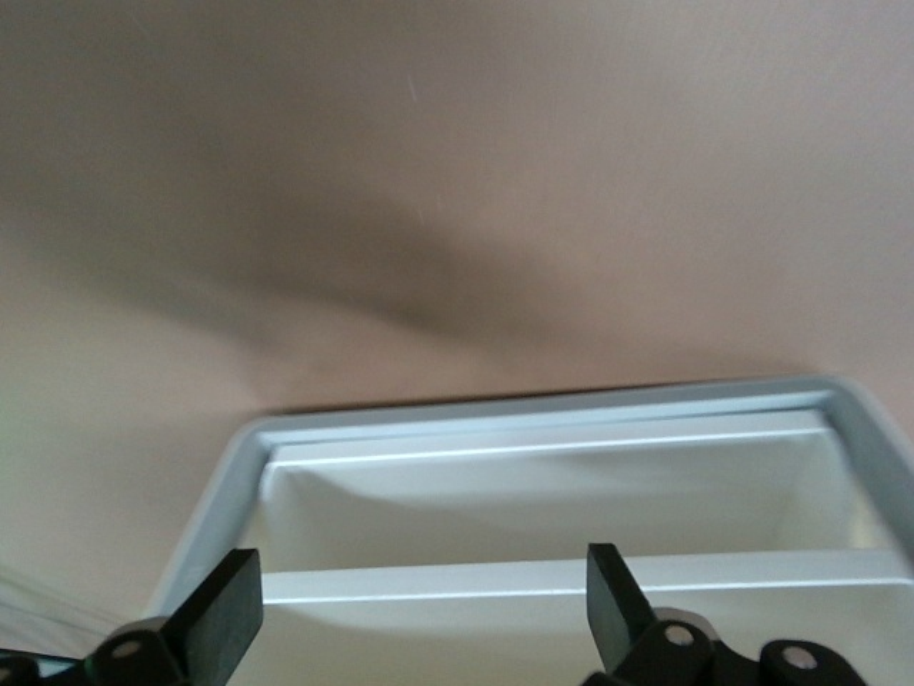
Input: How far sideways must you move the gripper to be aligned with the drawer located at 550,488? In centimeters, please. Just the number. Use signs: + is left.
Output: -5.0
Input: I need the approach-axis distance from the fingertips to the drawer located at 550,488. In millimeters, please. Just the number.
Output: 84
